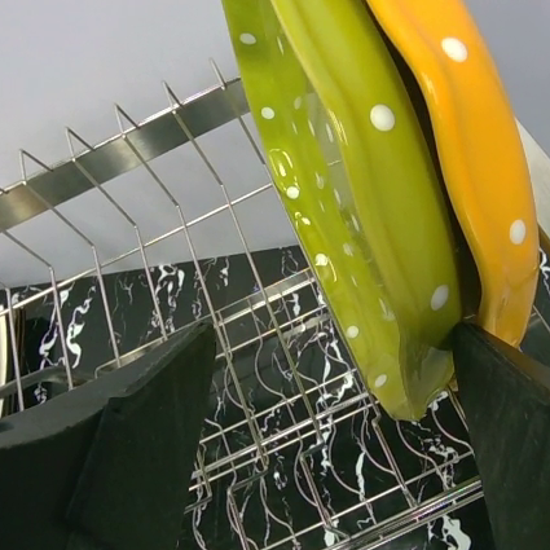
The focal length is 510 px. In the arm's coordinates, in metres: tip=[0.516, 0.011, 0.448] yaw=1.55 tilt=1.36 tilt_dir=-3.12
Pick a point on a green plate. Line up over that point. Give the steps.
Green plate: at (350, 163)
Going straight down, the gripper lands at: (416, 477)
Offset right in the picture: about 0.014 m (as if seen from straight overhead; perspective puts the point's pixel left of the landing spot)
Offset up in the picture: about 0.021 m
Picture right, in the arm's axes = (cos(yaw), sin(yaw)) = (cos(1.55), sin(1.55)) = (0.021, 1.000)
Picture up, in the arm's axes = (-sin(yaw), cos(yaw)) = (-1.000, 0.021)
Move = offset right * picture right + offset up * picture up = 0.014 * (0.021, 1.000) + 0.021 * (-1.000, 0.021) = (-0.021, 0.014) m
Goal = tip + move = (0.516, 0.011) + (-0.021, 0.014) = (0.495, 0.025) m
Length of the move = sqrt((-0.021)^2 + 0.014^2) = 0.025 m
Lined up to begin with (within 0.02 m)? 0.025 >= 0.02, so no
